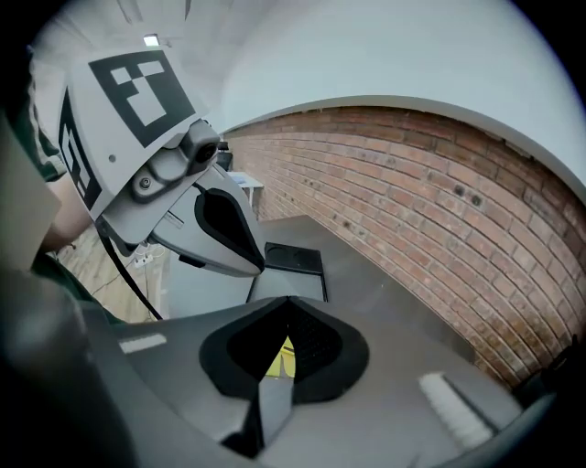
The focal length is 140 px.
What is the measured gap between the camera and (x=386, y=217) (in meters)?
0.540

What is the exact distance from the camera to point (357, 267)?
577 mm

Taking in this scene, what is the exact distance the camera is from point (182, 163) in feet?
0.237

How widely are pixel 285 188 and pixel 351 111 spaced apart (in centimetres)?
75.2

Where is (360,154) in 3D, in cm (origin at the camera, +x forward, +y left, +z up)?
(57.7, -32.7, 37.0)

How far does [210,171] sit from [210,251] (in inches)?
2.92

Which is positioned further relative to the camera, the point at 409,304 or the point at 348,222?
the point at 348,222

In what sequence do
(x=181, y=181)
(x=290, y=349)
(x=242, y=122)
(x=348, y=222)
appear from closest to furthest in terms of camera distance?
(x=181, y=181), (x=290, y=349), (x=348, y=222), (x=242, y=122)

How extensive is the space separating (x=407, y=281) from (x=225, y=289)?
723 millimetres

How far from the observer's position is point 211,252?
3.72 inches

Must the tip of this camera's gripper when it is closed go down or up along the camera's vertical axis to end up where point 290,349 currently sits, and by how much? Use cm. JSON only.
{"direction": "down", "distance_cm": 23.5}

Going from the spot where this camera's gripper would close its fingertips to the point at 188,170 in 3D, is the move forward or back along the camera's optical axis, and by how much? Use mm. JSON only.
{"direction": "back", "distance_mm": 25}

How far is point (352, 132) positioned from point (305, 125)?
401 mm

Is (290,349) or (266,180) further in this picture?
(266,180)

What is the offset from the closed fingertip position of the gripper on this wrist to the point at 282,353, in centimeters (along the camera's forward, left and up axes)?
(16.0, 1.5, -23.8)

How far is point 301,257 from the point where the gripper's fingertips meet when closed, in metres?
0.364

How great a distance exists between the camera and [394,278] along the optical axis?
537mm

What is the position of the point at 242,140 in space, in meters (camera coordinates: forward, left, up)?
(1.905, 0.786, 1.441)

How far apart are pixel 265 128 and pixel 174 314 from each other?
1630 millimetres

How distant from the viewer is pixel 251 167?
67.71 inches

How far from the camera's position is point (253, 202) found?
1.832 meters

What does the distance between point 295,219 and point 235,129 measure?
2468 mm

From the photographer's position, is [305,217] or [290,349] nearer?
[290,349]

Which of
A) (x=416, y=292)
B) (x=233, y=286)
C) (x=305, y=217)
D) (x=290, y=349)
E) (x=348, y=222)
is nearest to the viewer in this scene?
(x=290, y=349)

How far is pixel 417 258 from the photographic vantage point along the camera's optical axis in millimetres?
450

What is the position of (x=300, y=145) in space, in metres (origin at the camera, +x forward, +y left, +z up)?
(0.900, -0.063, 0.610)

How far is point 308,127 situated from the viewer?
2.637 ft
